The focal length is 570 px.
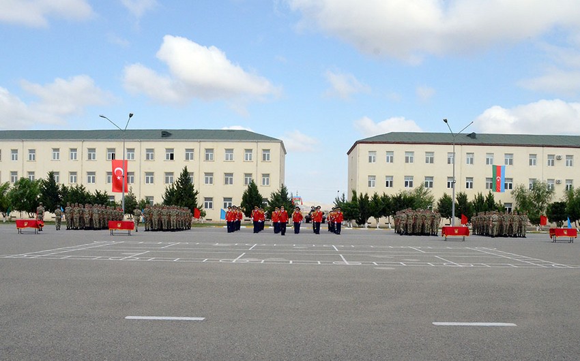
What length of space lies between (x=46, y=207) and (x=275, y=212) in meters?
40.9

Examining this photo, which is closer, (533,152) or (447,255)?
(447,255)

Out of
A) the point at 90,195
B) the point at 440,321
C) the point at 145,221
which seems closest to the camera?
the point at 440,321

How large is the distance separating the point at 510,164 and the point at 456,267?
66356 millimetres

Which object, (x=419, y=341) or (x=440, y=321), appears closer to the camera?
(x=419, y=341)

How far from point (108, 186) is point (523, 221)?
56.9 m

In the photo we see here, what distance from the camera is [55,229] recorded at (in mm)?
40469

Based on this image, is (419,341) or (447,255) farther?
(447,255)

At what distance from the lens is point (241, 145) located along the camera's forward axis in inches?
3100

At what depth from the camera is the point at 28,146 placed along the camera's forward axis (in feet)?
262

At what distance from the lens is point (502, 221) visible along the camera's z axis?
131 feet

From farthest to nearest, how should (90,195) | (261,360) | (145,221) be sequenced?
(90,195)
(145,221)
(261,360)

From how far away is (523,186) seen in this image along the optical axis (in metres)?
75.6

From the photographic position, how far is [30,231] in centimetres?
3662

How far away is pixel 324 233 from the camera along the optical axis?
140ft

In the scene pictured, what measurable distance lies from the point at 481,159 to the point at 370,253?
201ft

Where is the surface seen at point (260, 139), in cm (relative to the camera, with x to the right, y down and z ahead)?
(-408, -567, 7850)

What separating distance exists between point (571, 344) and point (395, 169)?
2852 inches

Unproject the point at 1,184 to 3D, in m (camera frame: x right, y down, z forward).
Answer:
(-39.42, 0.51, 78.12)

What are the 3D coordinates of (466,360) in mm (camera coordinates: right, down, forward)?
(1873, 1916, 6066)

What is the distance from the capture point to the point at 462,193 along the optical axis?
242 ft

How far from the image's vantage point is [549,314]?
8.79 m

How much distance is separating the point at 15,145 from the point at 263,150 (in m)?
34.7
